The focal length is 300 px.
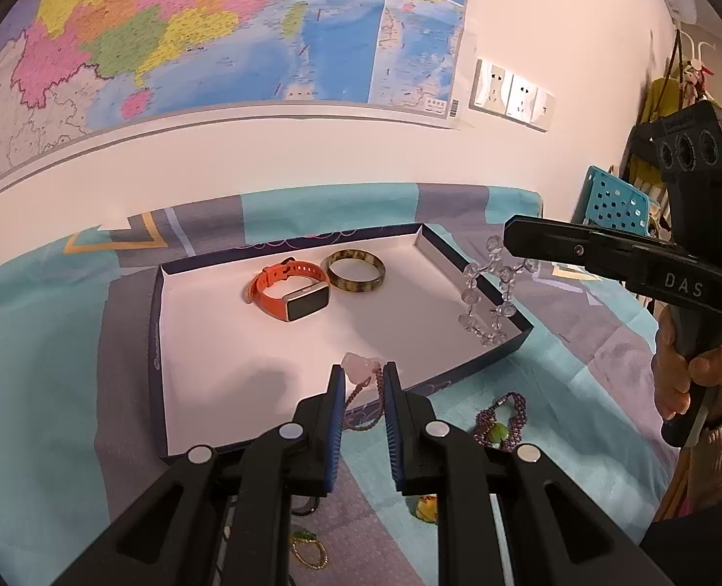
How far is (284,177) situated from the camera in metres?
0.346

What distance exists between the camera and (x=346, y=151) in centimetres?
36.1

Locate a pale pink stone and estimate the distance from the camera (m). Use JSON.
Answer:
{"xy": [359, 365], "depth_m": 0.125}

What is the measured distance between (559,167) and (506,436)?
699mm

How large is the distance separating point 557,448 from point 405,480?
0.199m

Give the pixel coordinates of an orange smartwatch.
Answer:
(287, 294)

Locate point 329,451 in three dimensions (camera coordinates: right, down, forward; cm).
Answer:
(-0.8, 4.3, 7.2)

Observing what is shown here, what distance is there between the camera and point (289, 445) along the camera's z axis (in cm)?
7.1

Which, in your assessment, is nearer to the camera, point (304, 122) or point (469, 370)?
point (469, 370)

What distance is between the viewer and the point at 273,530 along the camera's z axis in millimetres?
44

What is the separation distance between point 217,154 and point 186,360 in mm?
230

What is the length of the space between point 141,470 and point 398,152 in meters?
0.456

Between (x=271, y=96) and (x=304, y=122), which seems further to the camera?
(x=304, y=122)

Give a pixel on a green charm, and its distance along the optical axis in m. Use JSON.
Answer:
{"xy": [499, 428], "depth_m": 0.183}

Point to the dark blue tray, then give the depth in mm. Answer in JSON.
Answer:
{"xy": [156, 332], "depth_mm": 188}

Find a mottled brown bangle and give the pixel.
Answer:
(354, 271)

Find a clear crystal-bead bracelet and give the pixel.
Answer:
[491, 299]

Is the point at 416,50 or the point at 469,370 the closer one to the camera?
the point at 469,370

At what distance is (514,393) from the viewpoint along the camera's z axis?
21.3cm

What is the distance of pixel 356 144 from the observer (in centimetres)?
36.0

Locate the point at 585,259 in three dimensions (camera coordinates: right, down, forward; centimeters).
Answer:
(10.6, -1.6, 11.2)

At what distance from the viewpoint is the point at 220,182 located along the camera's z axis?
1.018 feet

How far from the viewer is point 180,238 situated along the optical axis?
306 millimetres
